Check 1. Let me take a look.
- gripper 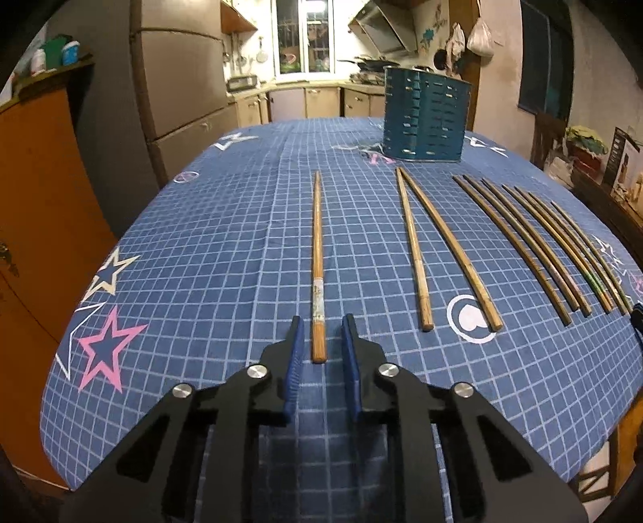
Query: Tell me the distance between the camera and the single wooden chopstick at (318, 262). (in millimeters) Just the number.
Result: 166
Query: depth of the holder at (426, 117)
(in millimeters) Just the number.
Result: 275
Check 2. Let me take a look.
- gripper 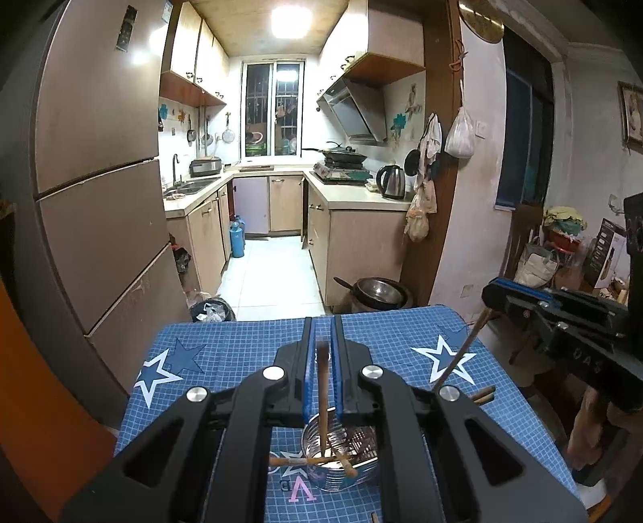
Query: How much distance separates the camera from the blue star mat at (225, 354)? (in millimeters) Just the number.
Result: 458
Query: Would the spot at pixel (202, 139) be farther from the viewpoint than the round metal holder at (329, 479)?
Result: Yep
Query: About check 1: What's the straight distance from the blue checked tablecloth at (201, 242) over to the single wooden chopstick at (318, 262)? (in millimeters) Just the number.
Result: 106
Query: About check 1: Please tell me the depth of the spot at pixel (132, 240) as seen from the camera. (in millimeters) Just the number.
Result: 205
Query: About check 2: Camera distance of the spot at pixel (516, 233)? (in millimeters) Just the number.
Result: 1254
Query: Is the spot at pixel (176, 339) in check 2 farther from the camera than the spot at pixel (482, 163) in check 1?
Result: Yep
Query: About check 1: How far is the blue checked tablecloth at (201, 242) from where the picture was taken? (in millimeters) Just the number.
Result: 193
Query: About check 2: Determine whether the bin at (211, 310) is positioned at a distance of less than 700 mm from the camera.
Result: Nope
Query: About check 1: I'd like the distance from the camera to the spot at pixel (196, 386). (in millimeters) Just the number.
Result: 104
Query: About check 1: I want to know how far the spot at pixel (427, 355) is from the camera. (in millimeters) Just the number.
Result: 115
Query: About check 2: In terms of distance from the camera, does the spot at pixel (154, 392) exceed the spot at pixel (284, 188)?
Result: Nope
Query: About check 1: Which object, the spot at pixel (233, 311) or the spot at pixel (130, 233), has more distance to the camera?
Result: spot at pixel (130, 233)
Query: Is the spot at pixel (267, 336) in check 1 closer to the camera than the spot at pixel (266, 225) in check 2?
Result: Yep
